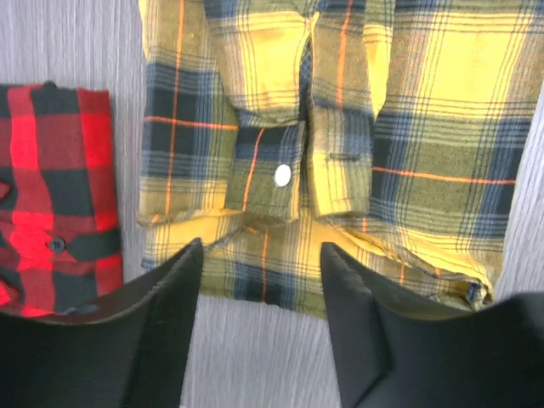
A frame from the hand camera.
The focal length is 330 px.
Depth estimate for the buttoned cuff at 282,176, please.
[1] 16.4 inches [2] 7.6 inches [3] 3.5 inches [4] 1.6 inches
2
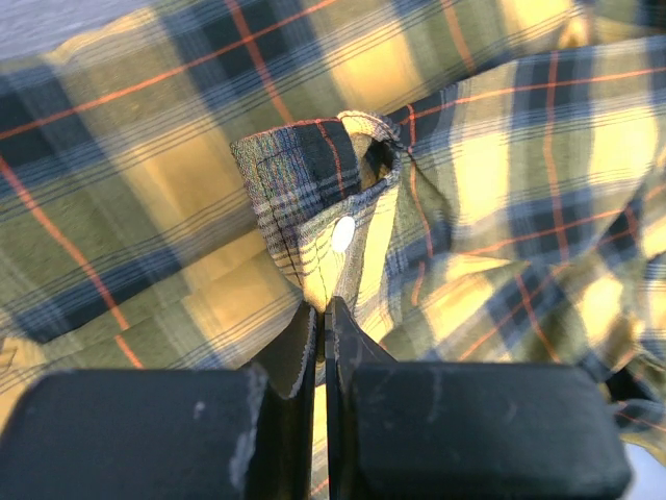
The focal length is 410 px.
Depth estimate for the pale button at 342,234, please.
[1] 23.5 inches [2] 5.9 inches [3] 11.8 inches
2
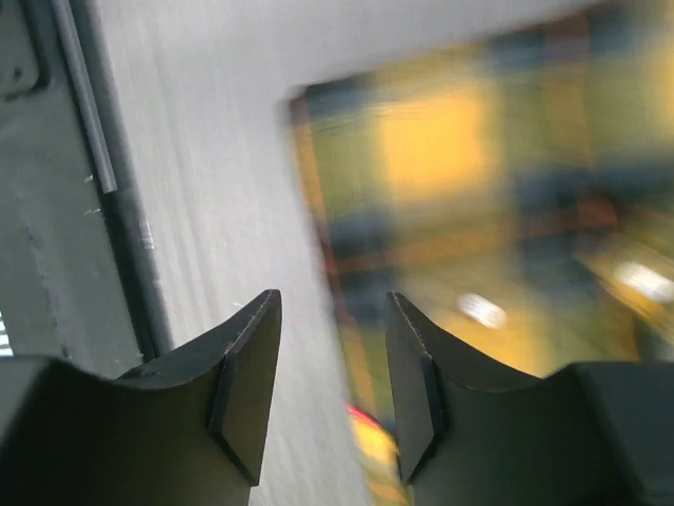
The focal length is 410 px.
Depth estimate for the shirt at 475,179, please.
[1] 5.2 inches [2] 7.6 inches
2
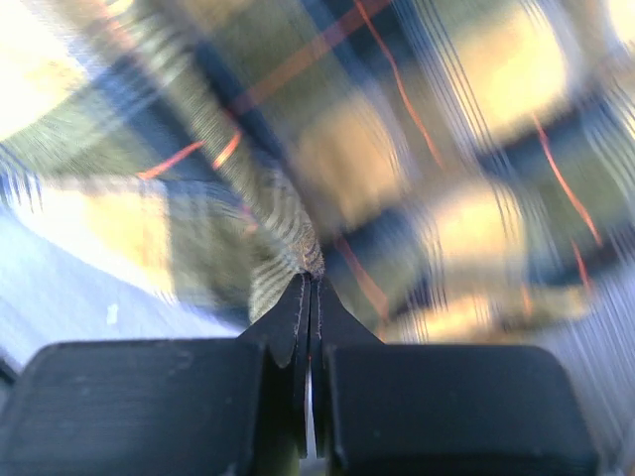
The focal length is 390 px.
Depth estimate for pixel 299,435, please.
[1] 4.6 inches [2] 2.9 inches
2
